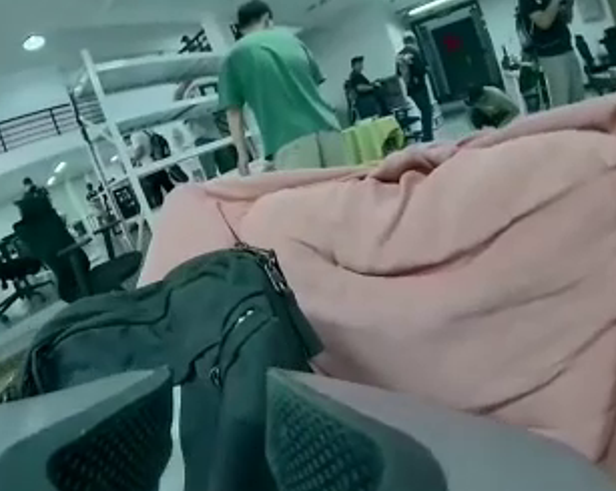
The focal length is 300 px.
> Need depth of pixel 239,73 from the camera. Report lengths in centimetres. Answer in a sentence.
From where the picture was taken, pixel 239,73 is about 131 cm away.
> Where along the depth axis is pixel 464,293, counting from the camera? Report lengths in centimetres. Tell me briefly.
The camera's distance to pixel 464,293 comes out to 22 cm.
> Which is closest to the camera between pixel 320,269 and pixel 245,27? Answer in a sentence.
In the comparison between pixel 320,269 and pixel 245,27, the closer to the camera is pixel 320,269.
